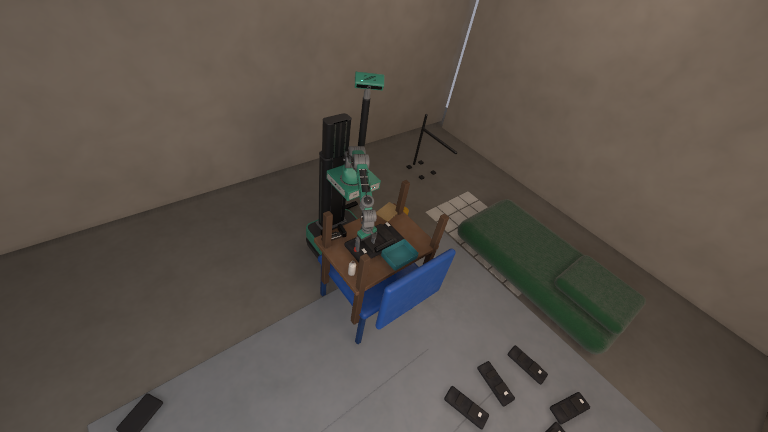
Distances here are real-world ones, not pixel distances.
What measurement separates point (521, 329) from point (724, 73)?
2.503m

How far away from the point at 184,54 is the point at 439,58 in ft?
9.582

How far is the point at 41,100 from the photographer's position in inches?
89.14

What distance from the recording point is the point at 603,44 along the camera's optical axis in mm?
3164

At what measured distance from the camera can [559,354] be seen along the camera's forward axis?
2742 millimetres

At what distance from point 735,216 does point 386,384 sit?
316.8 centimetres

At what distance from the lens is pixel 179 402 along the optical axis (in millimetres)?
2141

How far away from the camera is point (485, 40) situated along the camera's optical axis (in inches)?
159.85

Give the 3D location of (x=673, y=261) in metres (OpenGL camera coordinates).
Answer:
(2.808, -0.441, -3.345)

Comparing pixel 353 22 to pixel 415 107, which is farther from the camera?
pixel 415 107

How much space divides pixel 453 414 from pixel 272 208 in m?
2.405

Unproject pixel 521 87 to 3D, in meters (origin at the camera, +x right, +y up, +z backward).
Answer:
(1.563, 1.461, -3.920)

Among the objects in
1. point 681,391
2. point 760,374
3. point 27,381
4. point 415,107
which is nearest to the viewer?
point 27,381

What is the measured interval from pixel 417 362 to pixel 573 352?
1.300 m

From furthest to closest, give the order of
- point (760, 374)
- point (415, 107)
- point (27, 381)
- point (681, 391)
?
point (415, 107), point (760, 374), point (681, 391), point (27, 381)

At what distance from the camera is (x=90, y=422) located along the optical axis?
202.5cm

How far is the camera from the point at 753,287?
294.2cm

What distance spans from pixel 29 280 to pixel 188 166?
1400 mm

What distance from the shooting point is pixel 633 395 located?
261.4 cm

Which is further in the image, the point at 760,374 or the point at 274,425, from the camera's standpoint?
the point at 760,374

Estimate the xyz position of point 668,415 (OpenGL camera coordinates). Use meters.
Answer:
(2.098, -1.471, -2.544)

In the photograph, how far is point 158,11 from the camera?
2.351 metres

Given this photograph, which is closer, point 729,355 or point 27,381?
point 27,381
